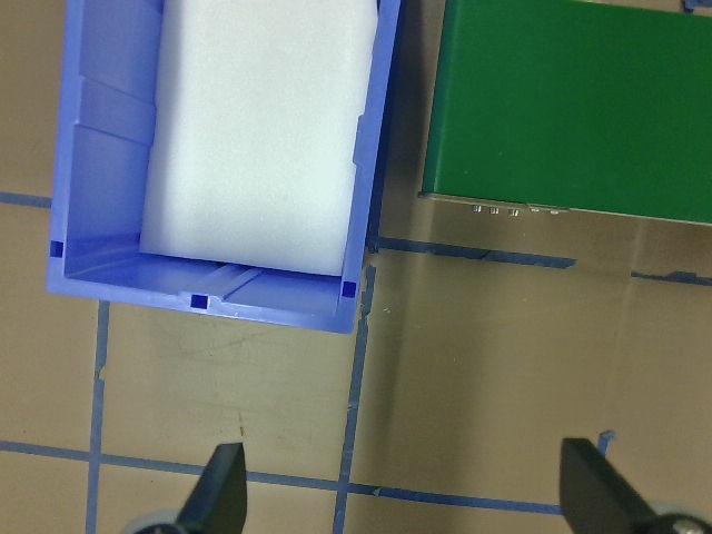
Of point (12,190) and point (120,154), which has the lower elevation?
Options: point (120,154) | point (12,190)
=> point (12,190)
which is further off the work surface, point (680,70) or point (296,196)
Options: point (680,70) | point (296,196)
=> point (680,70)
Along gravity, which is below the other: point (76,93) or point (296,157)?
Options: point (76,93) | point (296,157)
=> point (296,157)
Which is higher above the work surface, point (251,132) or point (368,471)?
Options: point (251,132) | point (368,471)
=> point (251,132)
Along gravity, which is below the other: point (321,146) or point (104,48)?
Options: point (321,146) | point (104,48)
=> point (321,146)
